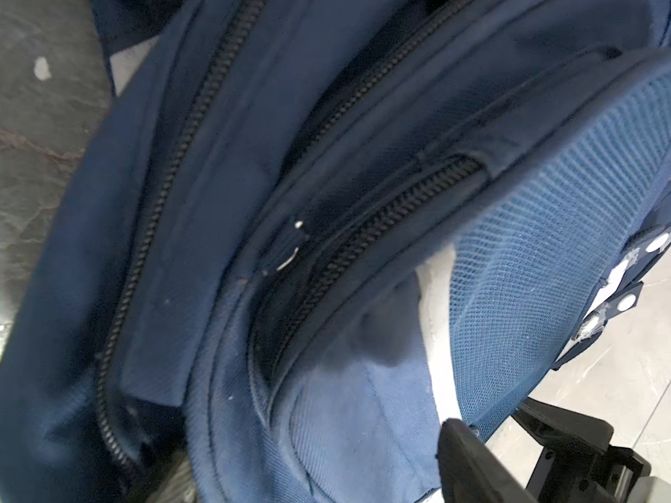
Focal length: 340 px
Now determine: the surface at (444, 496) or the surface at (615, 370), which is farther from the camera? Use a full sentence. Answer: Of the surface at (444, 496) and the surface at (615, 370), the one farther from the camera is the surface at (615, 370).
Let me check the distance from the surface at (615, 370) to the surface at (618, 367). (in cm) Use a full sentence. Answer: The surface at (615, 370) and the surface at (618, 367) sit about 0.9 cm from each other.
Checking: how far is the surface at (444, 496) from the surface at (654, 9) (cm)? Use a full sentence. Answer: A string stretched from the surface at (444, 496) to the surface at (654, 9) would measure 13.6 cm.
What's the as-the-crow-flies distance from the surface at (589, 467) to the surface at (27, 88) (cm)? Use a full sentence. Answer: From the surface at (589, 467) to the surface at (27, 88) it is 34.3 cm.
Determine whether the surface at (654, 9) is located at a distance greater than 4 cm from the camera. Reply YES or NO. Answer: YES
Looking at this photo, is the surface at (618, 367) farther from the camera than the surface at (589, 467)? Reply YES or NO. Answer: YES
what depth is the surface at (27, 88) at
(in cm) Tell me briefly. Answer: The camera depth at the surface at (27, 88) is 9.0 cm.
What distance is the surface at (653, 280) from the camera at (cm)? Use a full sentence. Answer: Seen from the camera, the surface at (653, 280) lies at a depth of 66.9 cm.
